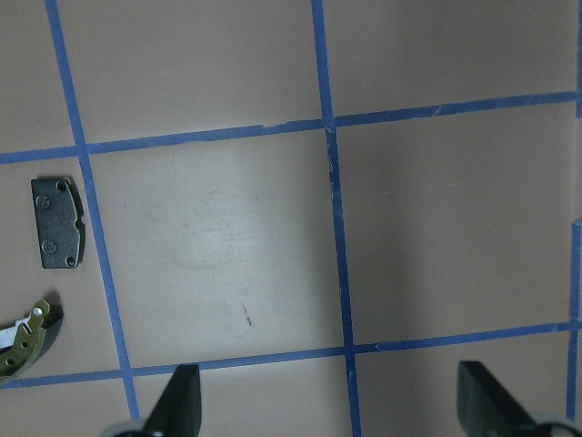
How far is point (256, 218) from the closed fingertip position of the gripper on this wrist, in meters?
0.272

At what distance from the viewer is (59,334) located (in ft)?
1.456

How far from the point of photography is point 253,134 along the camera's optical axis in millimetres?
405

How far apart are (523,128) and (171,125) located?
338 mm

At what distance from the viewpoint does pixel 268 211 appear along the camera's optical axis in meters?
0.420

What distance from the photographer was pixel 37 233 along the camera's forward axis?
412 mm

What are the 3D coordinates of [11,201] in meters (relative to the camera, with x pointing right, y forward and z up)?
(-0.278, 0.415, 0.018)

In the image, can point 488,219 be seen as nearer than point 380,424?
Yes

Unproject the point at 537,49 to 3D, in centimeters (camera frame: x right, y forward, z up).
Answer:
(22.8, 39.1, 15.9)

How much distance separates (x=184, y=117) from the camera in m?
0.401

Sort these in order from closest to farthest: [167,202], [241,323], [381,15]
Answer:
[381,15]
[167,202]
[241,323]

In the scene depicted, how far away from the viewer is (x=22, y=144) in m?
0.404

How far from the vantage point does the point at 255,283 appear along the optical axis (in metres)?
0.435

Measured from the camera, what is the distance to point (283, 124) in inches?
15.87

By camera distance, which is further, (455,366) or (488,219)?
(455,366)

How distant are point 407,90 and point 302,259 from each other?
0.631ft

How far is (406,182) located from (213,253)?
0.674 feet

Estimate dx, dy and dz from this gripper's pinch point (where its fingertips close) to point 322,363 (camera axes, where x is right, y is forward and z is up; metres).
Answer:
(0.019, 0.294, -0.097)

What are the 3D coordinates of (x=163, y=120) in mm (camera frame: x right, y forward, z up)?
(-124, 401, 95)

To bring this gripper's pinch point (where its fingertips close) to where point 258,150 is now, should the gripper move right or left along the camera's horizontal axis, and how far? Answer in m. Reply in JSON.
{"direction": "left", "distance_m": 0.046}

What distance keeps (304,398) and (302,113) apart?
0.303 m

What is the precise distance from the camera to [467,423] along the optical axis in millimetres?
137

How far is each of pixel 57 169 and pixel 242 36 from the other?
21.9cm

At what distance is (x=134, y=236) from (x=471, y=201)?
13.34 inches

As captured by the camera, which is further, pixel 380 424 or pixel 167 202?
pixel 380 424

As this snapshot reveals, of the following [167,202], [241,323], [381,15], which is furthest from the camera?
[241,323]

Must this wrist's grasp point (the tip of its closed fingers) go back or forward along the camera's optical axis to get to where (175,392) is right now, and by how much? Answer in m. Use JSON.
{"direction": "back", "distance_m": 0.036}
